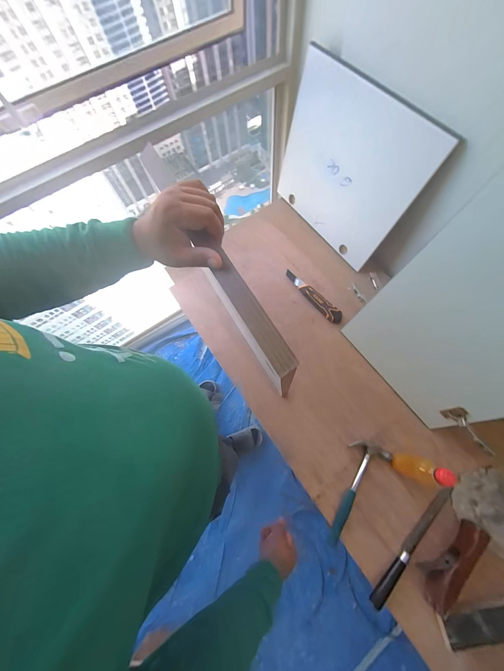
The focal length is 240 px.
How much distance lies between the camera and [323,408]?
0.663 metres

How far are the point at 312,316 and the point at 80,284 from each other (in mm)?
596

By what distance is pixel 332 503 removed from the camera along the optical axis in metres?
0.581

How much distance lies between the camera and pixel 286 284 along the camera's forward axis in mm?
786

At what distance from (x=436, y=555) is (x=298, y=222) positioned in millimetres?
1001

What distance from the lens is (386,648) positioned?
0.924m

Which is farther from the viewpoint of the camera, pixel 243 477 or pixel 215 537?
pixel 243 477

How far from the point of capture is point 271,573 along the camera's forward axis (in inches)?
15.53

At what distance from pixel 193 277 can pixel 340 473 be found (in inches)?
28.47

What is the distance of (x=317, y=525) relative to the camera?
1054 millimetres

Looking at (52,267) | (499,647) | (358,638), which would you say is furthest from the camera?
(358,638)

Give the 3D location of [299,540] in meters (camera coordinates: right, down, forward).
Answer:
(0.208, 0.892, 1.039)

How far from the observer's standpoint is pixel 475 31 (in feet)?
2.150

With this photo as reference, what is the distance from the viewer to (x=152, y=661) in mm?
289

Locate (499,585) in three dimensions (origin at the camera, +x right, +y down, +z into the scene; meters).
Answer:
(0.539, 0.546, 0.520)

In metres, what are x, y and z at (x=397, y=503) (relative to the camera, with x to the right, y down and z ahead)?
(0.358, 0.413, 0.585)

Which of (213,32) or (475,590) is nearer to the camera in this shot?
(475,590)

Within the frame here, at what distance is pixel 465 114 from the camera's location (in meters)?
0.825

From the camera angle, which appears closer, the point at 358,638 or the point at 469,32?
the point at 469,32

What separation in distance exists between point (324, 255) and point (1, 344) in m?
0.834

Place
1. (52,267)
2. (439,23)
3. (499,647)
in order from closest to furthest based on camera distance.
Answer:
1. (52,267)
2. (499,647)
3. (439,23)

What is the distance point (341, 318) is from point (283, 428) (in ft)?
1.205

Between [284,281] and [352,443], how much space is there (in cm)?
51.0
